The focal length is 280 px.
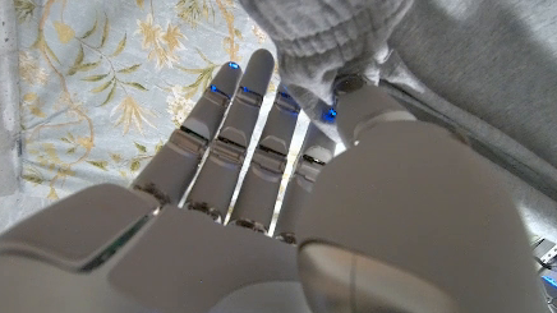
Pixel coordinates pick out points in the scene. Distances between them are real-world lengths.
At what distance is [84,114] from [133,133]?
0.386 feet

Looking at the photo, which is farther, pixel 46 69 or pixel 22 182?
pixel 22 182

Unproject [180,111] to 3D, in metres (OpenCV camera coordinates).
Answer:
(-0.242, -0.102, 0.693)

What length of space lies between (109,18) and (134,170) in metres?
0.354

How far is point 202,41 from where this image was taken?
61.8 cm

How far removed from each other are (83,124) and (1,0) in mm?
269

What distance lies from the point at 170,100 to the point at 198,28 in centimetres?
17.2

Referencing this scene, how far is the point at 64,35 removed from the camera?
1.969 feet

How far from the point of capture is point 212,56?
0.635m

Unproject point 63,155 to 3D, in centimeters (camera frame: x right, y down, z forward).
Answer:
(-57.2, -0.3, 73.5)

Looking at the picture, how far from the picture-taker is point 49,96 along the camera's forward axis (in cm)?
66.1

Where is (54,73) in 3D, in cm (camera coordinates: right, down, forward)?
(-51.7, -17.6, 63.8)

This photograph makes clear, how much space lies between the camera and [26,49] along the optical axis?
611mm

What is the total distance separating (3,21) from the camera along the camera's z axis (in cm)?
57.9

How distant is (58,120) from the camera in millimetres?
690

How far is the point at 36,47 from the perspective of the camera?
61.0 cm

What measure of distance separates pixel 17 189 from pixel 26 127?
0.203 metres

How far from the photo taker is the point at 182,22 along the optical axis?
0.599 meters

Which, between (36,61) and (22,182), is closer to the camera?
(36,61)

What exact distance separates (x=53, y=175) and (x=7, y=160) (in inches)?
4.03
